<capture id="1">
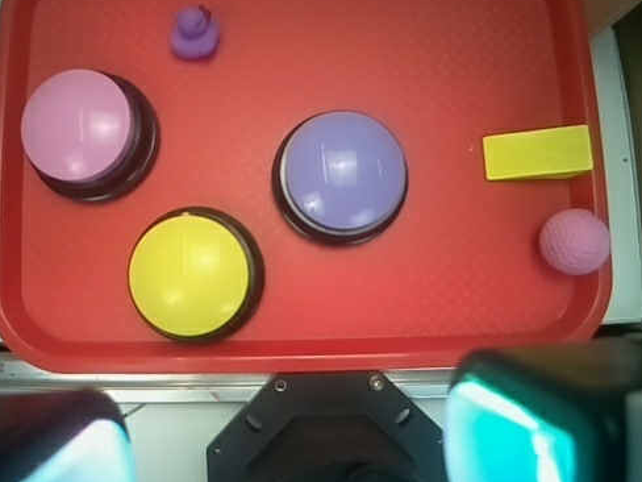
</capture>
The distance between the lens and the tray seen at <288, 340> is 11.1 inches.
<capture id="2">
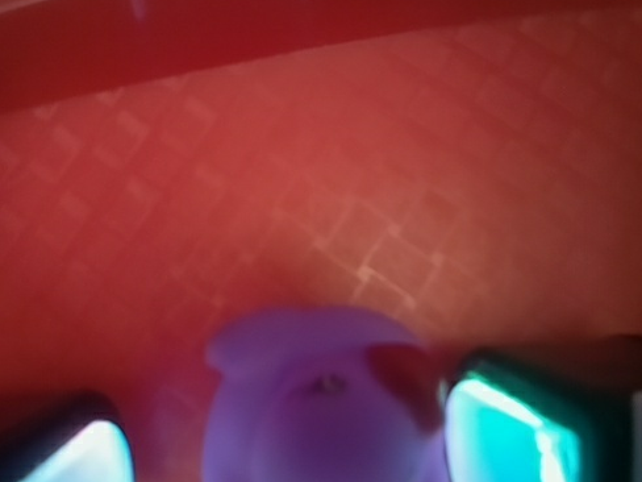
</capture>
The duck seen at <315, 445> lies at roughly 2.4 inches from the camera.
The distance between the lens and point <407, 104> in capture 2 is 2.9 inches.
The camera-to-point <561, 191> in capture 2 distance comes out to 2.9 inches.
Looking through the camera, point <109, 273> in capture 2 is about 2.6 inches away.
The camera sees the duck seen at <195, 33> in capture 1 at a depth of 10.9 inches.
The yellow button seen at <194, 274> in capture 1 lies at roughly 9.6 inches from the camera.
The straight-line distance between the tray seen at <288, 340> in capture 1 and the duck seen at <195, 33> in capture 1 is 8.2 inches.
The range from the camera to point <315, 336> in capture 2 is 2.5 inches.
